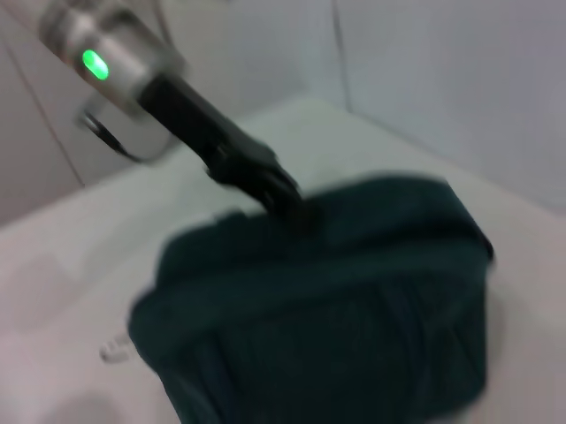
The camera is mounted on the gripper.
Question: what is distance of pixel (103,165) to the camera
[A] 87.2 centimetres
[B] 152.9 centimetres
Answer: B

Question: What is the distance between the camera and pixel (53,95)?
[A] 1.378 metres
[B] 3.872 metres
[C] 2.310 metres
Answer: A

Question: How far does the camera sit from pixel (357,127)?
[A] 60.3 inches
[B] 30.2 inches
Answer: B

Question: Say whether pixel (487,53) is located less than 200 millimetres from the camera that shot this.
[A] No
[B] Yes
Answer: A

